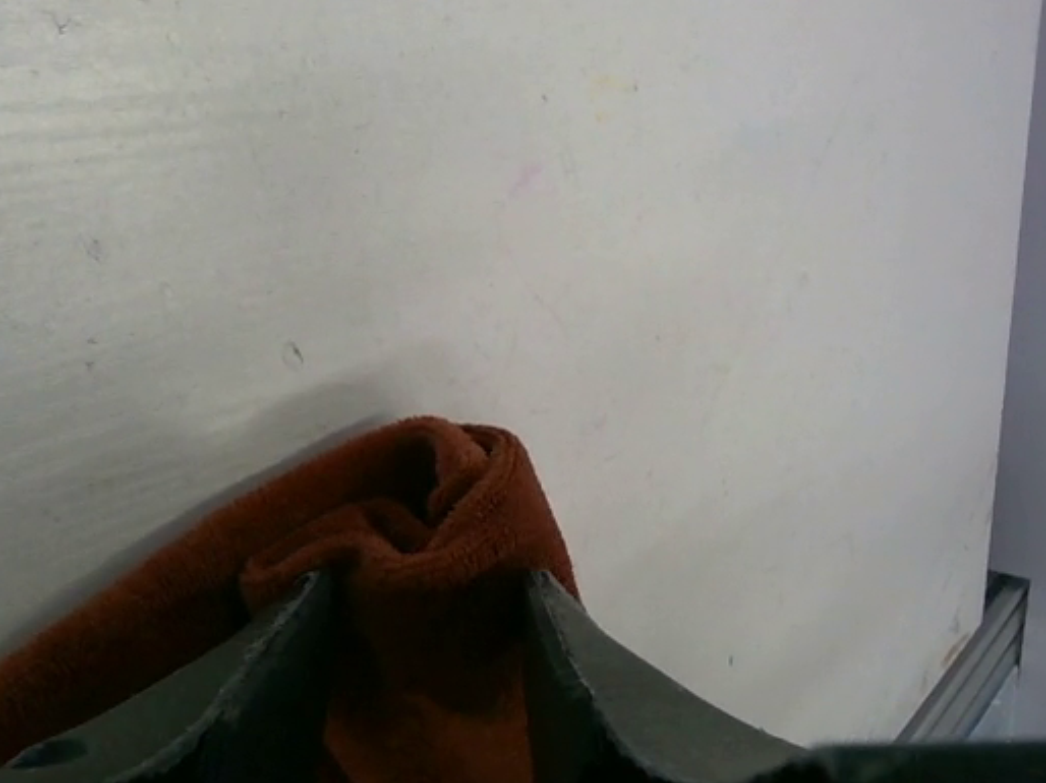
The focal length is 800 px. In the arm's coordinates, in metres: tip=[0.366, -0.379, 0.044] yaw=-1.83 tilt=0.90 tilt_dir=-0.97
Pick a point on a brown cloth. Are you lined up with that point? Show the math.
Brown cloth: at (430, 517)
Spot straight below the gripper: (429, 578)
Error right in the picture ~ 0.003 m
Error up in the picture ~ 0.010 m
Picture right, in the arm's axes = (cos(yaw), sin(yaw)) = (cos(-1.83), sin(-1.83)) = (-0.256, -0.967)
Picture up, in the arm's axes = (-sin(yaw), cos(yaw)) = (0.967, -0.256)
Move = error right * picture right + error up * picture up = 0.003 * (-0.256, -0.967) + 0.010 * (0.967, -0.256) = (0.009, -0.005) m
Goal = tip + move = (0.366, -0.379) + (0.009, -0.005) = (0.375, -0.384) m
Length of the move = sqrt(0.009**2 + (-0.005)**2) = 0.010 m
Lined up (within 0.02 m)? 0.010 < 0.02, so yes
